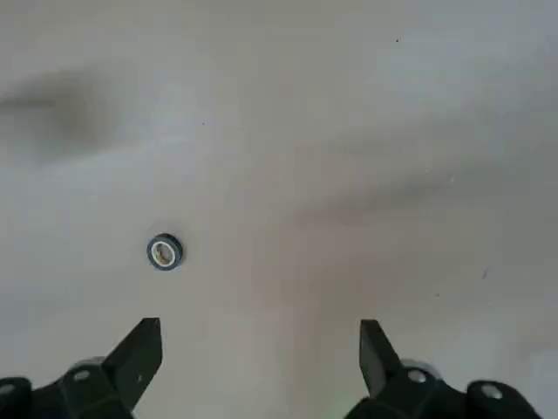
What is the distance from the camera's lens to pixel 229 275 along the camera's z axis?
0.54 metres

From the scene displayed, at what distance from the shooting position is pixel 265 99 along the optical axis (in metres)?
0.48

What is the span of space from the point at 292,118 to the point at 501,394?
0.45 m

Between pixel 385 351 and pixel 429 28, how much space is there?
1.640 ft

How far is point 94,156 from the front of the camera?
49.3cm

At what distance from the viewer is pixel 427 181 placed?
1.703 feet

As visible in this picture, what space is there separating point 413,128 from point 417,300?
28.1 centimetres

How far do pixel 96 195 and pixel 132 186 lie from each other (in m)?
0.06

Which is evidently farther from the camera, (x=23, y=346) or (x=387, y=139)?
(x=23, y=346)

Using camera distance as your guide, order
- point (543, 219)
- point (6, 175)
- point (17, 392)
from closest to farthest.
point (17, 392), point (6, 175), point (543, 219)

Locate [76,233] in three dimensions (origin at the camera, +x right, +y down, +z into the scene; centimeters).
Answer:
(-31.5, 3.0, 51.8)

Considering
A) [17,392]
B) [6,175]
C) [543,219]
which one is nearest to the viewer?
[17,392]

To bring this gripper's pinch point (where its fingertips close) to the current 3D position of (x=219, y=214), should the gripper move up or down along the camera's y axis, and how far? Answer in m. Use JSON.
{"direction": "up", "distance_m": 0.051}

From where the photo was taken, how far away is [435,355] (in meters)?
0.59

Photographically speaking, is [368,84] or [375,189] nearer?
[368,84]

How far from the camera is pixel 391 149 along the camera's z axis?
0.51 meters

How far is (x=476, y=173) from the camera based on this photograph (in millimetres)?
519

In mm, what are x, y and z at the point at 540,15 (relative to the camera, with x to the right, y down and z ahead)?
(361, -277, 469)

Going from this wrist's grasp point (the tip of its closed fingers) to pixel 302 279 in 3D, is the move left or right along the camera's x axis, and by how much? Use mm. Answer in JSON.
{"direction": "right", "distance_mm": 44}

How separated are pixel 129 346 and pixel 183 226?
0.41 metres

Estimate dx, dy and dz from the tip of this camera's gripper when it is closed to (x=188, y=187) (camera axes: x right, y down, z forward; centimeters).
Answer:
(-12.9, -9.1, 35.2)

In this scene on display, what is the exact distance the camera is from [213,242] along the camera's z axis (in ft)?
1.73

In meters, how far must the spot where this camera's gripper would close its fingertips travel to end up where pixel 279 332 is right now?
0.44

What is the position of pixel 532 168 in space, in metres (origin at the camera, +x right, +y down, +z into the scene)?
(0.391, -0.071, 0.520)

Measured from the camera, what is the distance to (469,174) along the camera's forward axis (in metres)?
0.52

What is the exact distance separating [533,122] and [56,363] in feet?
2.81

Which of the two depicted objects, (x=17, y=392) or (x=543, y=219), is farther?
(x=543, y=219)
